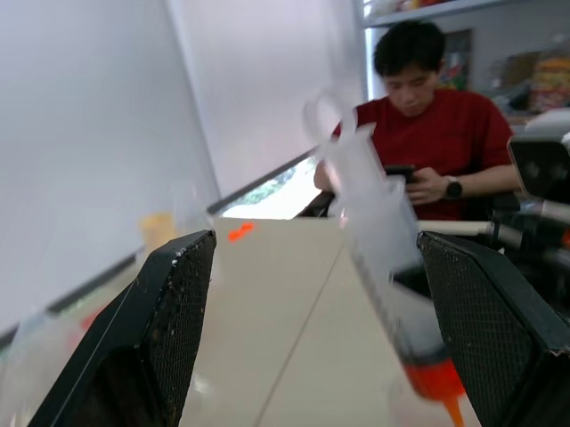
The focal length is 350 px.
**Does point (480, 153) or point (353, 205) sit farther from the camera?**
Probably point (480, 153).

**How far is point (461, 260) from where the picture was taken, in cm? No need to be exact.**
It's roughly 8 centimetres from the lens.

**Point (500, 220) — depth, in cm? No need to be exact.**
Close to 19 centimetres.

